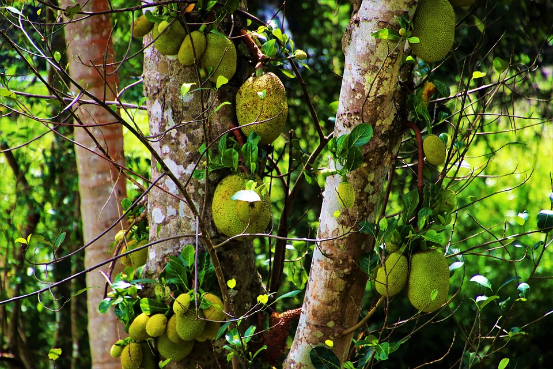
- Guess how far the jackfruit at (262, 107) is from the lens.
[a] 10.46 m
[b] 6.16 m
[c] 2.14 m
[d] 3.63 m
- [d] 3.63 m
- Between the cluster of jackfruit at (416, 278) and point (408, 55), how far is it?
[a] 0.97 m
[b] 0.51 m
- [a] 0.97 m
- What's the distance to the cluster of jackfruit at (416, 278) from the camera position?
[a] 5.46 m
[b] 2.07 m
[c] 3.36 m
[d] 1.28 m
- [c] 3.36 m
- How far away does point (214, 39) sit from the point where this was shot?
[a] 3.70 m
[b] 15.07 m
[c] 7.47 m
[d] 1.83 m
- [a] 3.70 m
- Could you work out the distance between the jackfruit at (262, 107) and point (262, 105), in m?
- 0.02 m
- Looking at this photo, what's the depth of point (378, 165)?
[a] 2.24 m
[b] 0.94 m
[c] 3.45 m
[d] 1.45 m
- [c] 3.45 m
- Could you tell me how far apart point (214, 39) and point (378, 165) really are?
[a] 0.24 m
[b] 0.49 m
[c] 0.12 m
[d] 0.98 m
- [d] 0.98 m
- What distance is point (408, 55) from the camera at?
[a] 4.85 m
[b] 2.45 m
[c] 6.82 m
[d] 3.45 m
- [d] 3.45 m
